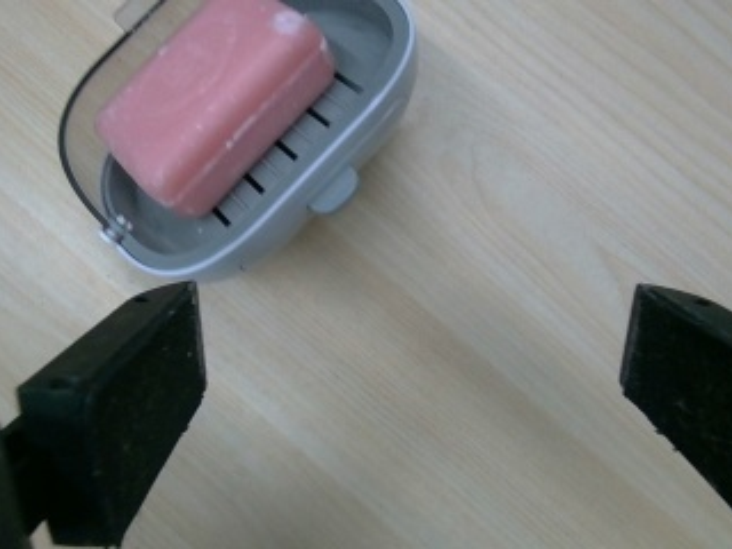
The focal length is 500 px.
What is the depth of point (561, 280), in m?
0.216
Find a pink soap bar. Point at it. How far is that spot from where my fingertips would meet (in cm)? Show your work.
Where the fingertips would meet: at (409, 303), depth ≈ 11.2 cm
Pink soap bar: at (234, 76), depth ≈ 15.9 cm
Ahead = object depth − fingertip depth = 15.9 − 11.2 = 4.7 cm
Right of the fingertips ≈ -5.2 cm
Down from the fingertips ≈ -7.0 cm
Distance = √(ahead² + right² + down²) = √(4.7² + (-5.2)² + (-7.0)²) = 9.9 cm
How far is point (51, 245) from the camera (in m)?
0.217
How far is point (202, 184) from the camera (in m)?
0.164
